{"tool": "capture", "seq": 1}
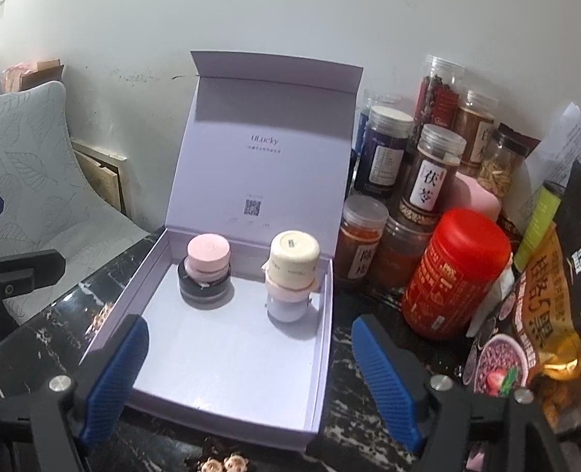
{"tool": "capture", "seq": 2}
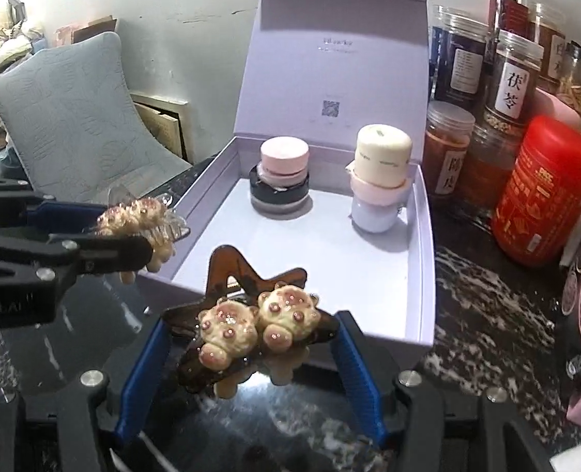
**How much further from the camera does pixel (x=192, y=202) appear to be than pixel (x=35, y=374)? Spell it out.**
One hundred seven millimetres.

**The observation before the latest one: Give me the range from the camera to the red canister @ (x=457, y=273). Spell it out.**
Three hundred fourteen millimetres.

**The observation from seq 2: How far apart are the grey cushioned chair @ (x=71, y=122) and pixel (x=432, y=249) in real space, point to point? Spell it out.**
Eight hundred eighty-one millimetres.

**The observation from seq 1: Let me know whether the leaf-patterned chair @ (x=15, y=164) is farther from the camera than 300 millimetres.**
Yes.

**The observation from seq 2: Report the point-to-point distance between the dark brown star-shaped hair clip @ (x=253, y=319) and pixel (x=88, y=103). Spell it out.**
Nine hundred six millimetres.

